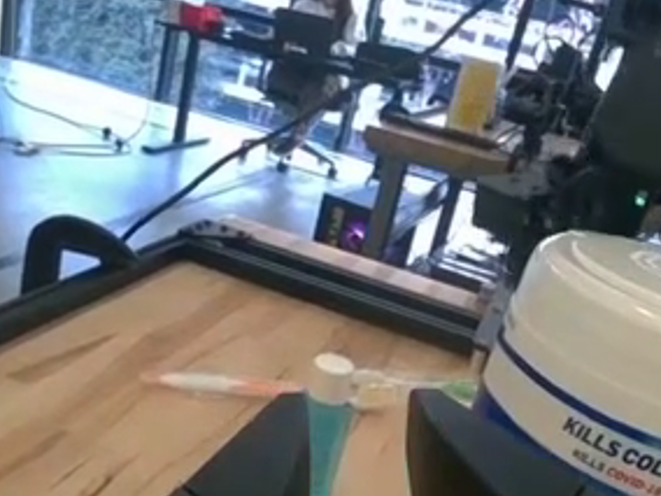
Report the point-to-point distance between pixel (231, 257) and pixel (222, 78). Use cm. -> 421.7
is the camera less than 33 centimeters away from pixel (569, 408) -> yes
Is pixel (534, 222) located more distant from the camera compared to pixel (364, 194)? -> no
